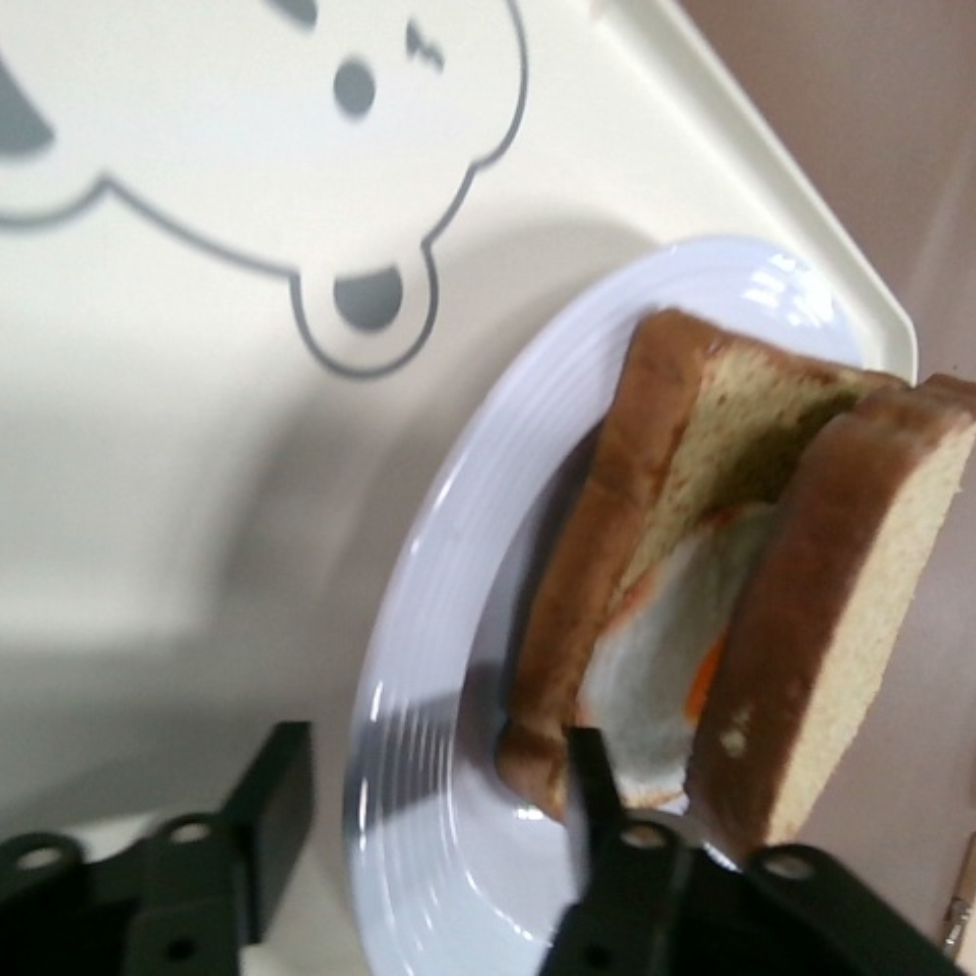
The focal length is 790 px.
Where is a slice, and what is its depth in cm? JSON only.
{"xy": [828, 594], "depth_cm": 14.5}
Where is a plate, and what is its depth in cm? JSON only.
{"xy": [462, 873], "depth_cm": 19.3}
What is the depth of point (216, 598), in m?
0.153
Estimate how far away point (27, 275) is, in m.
0.120
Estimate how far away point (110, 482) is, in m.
0.135
